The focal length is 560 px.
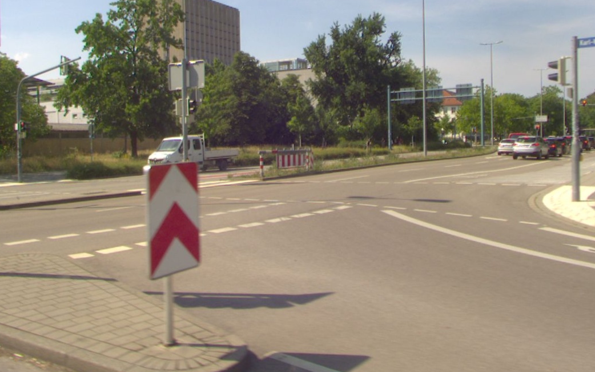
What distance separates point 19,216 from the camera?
498 inches

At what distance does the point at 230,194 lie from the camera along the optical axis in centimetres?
1699

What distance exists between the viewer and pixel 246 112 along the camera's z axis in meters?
61.9

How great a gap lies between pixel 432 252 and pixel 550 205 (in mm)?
5770

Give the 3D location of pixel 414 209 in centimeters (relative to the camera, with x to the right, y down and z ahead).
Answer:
(249, 47, 1219)

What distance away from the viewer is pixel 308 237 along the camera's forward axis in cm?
909

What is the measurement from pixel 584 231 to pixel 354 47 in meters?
71.4

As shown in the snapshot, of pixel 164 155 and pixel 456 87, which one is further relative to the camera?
pixel 456 87

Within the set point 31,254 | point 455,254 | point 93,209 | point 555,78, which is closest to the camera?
point 31,254

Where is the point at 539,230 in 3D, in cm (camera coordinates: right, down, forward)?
(419, 73, 1005)

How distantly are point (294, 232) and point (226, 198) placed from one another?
20.9 ft

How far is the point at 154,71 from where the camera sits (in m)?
43.2

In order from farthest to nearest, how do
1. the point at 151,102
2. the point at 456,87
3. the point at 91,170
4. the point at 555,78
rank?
1. the point at 456,87
2. the point at 151,102
3. the point at 91,170
4. the point at 555,78

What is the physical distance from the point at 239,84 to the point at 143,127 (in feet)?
65.5

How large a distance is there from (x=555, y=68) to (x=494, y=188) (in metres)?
4.28

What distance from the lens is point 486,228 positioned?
10060 millimetres

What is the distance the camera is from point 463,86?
64188 mm

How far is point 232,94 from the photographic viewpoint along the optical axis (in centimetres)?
6212

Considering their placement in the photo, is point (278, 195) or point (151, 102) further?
point (151, 102)

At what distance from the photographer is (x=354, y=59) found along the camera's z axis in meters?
75.4

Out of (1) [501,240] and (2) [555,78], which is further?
(2) [555,78]

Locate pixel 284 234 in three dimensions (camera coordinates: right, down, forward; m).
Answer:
(-0.23, 0.75, 9.28)

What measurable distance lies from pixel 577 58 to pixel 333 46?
66938 millimetres
